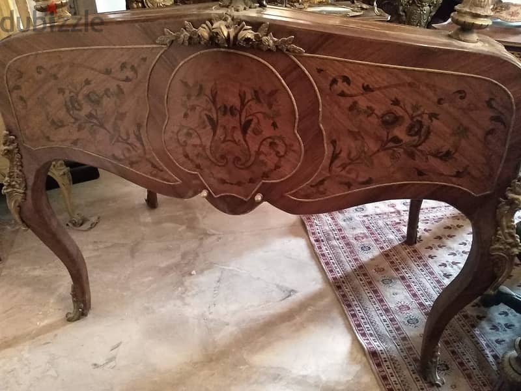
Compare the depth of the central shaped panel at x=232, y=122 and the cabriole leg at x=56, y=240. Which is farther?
the cabriole leg

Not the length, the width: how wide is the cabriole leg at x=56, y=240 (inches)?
2.9in

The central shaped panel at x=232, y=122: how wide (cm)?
35.3cm

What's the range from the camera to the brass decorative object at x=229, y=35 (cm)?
149.0cm

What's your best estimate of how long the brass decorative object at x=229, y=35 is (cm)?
30.6cm

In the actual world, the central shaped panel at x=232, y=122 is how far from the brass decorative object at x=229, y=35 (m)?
0.224m

